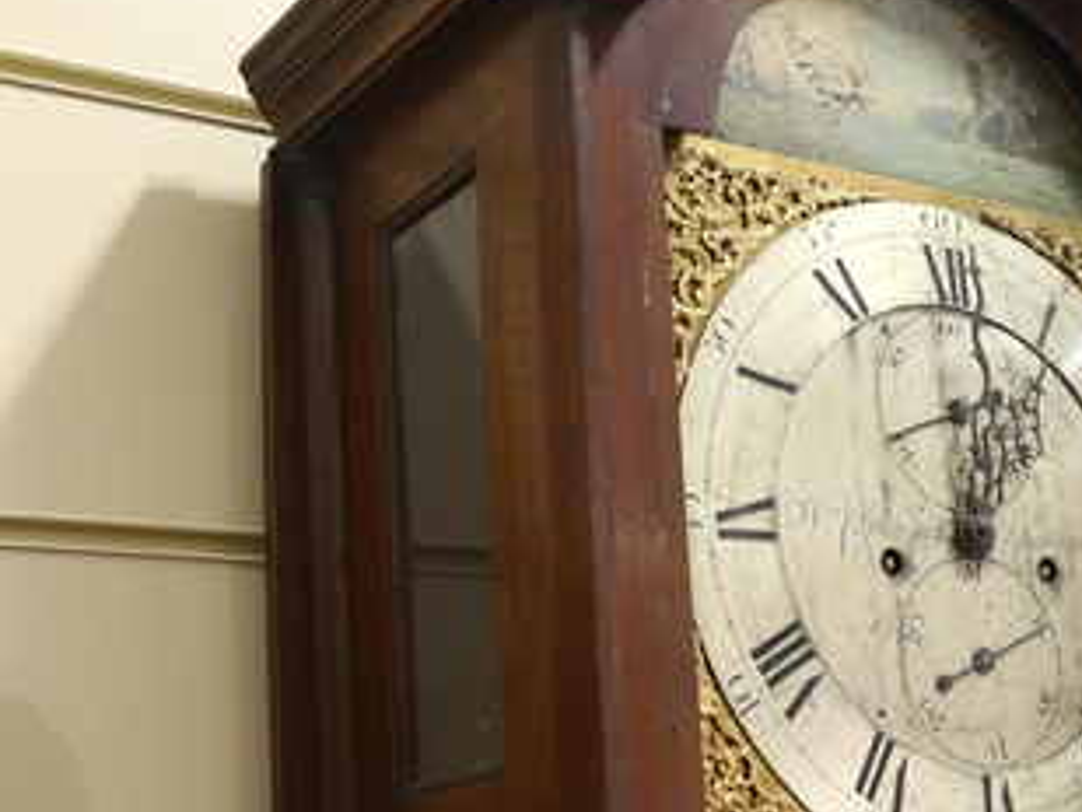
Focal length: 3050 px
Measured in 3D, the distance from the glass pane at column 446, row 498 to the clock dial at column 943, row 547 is 0.22 m.
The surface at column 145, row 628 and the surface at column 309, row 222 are 0.20 m apart.
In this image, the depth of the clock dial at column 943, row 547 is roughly 1.37 m.
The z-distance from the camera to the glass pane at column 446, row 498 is 1.33 m.
